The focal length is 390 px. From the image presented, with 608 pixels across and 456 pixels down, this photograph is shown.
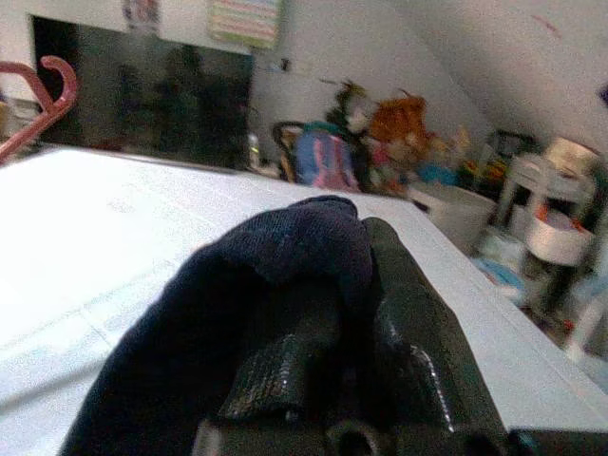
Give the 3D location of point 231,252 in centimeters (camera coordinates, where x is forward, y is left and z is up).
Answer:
(6.4, 1.2, -0.5)

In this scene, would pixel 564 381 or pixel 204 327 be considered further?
pixel 564 381

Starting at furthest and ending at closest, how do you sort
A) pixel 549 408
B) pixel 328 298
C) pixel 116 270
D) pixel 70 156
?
pixel 70 156 > pixel 116 270 > pixel 549 408 > pixel 328 298

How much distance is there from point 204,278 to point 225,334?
0.01 m

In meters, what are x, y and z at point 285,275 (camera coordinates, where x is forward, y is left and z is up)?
(0.064, 0.003, -0.008)

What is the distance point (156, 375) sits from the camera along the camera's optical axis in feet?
0.23

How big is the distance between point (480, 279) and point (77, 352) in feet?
1.67

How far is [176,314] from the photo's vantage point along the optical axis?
0.07 m

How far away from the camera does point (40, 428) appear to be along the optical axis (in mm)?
237

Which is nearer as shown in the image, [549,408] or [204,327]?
[204,327]

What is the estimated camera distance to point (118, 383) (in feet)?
0.23

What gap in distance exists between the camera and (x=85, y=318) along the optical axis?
33.6cm

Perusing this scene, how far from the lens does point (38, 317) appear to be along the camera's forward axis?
1.076 feet

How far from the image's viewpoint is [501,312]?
1.579 feet

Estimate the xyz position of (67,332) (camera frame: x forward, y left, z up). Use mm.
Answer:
(315, 194, -90)

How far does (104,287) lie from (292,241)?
15.15 inches

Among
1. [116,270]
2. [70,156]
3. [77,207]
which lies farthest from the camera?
[70,156]

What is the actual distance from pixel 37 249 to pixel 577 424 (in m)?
0.56

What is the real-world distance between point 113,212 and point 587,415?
0.61 metres

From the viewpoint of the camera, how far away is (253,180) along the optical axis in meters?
0.87

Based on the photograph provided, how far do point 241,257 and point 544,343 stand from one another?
0.48 m

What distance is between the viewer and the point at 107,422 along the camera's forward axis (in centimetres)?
7.0
